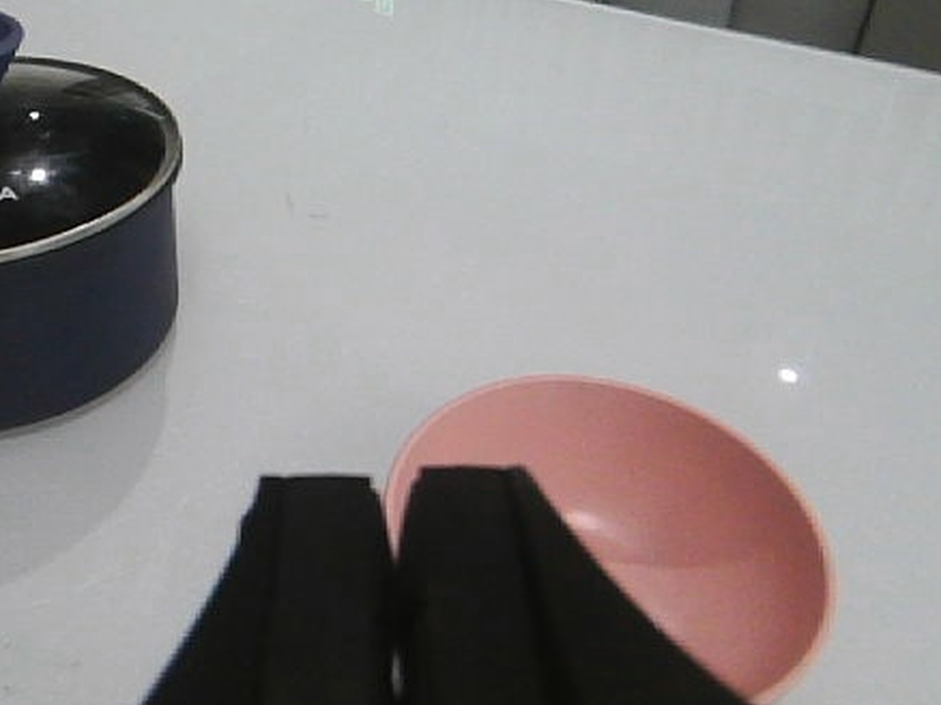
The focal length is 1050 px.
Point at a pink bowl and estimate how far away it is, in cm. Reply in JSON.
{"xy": [679, 508], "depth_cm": 37.0}
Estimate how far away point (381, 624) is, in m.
0.084
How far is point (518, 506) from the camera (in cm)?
10.1
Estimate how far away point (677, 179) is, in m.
0.627
